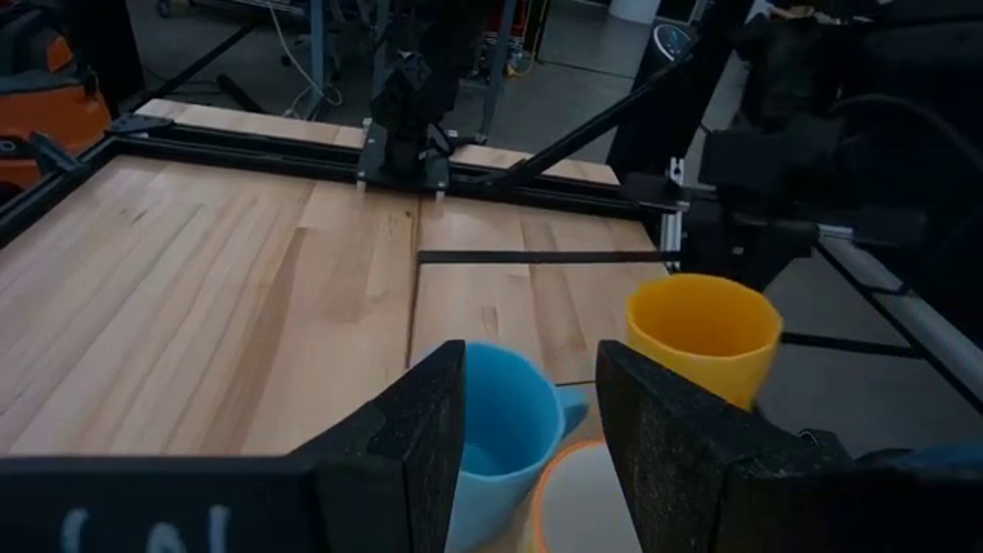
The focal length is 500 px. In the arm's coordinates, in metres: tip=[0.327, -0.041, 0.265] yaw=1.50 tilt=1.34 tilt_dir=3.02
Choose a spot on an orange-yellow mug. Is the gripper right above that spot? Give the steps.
Orange-yellow mug: pixel (699, 338)
Where the gripper would land: below the image
Offset right in the image ≈ 0.156 m
Offset up in the image ≈ 0.185 m
Image right, in the arm's axes = (cos(yaw), sin(yaw)) = (cos(1.50), sin(1.50)) = (0.071, 0.997)
Image up, in the arm's axes = (-sin(yaw), cos(yaw)) = (-0.997, 0.071)
Move = offset right × image right + offset up × image up = 0.156 × (0.071, 0.997) + 0.185 × (-0.997, 0.071) = (-0.173, 0.169) m
Goal = tip + move = (0.327, -0.041) + (-0.173, 0.169) = (0.154, 0.128) m
Length of the move = √((-0.173)² + 0.169²) = 0.242 m
Lined up (within 0.02 m)? 0.242 ≥ 0.02, so no
